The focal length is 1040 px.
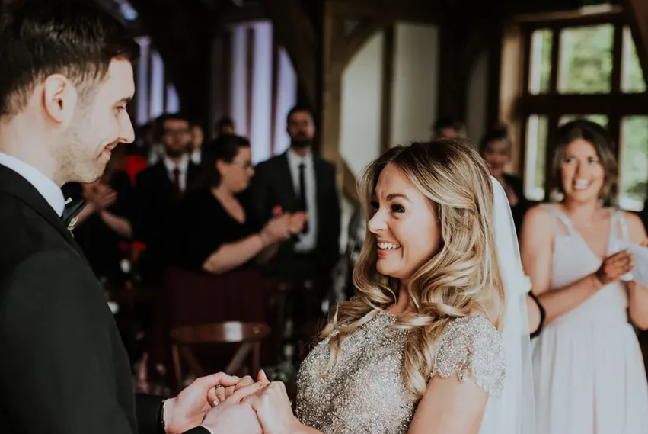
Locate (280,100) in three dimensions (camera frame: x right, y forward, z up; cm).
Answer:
(-52, 1281, 142)

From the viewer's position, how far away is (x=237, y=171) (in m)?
5.16

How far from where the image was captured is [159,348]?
546 cm

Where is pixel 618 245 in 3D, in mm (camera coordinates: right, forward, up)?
(1034, 3591, -98)

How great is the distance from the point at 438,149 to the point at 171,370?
9.63 feet

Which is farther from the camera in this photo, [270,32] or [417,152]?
[270,32]

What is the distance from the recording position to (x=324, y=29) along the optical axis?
9.86 m

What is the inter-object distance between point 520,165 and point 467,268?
7.69m

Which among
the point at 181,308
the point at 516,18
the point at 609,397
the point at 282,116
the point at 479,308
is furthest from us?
the point at 282,116

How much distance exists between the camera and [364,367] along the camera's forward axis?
6.62ft

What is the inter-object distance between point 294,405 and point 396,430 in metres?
0.41

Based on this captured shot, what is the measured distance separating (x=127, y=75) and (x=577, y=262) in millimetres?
2306

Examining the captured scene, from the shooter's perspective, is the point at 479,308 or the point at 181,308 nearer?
the point at 479,308

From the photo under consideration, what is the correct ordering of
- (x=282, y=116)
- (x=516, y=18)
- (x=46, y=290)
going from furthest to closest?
(x=282, y=116), (x=516, y=18), (x=46, y=290)

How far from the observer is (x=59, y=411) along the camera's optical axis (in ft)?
4.73

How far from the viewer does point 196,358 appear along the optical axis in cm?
460

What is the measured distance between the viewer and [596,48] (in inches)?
347

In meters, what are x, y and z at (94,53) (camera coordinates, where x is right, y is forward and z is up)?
(-0.34, 1.59, 0.24)

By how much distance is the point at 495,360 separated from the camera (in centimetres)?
191

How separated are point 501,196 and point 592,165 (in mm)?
1290

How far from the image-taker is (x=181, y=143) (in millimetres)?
7488

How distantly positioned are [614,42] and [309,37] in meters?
3.04

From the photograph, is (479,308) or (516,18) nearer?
(479,308)
